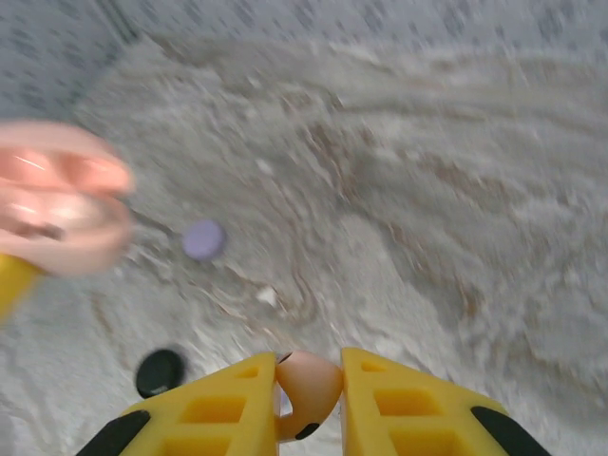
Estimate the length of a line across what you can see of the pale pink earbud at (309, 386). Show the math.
Physical size ≈ 2.1 cm
Endpoints: (308, 353), (311, 433)
Apparent size = sqrt((311 - 308)^2 + (433 - 353)^2) = 80 px
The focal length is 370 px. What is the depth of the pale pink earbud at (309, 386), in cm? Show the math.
Distance from the camera = focal length * physical size / apparent size = 370 * 2.1 / 80 = 9.7 cm
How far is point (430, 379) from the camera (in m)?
0.07
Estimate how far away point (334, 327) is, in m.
0.36
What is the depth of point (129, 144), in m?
0.58
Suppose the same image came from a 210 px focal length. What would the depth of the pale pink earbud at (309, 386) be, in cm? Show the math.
Distance from the camera = focal length * physical size / apparent size = 210 * 2.1 / 80 = 5.5 cm
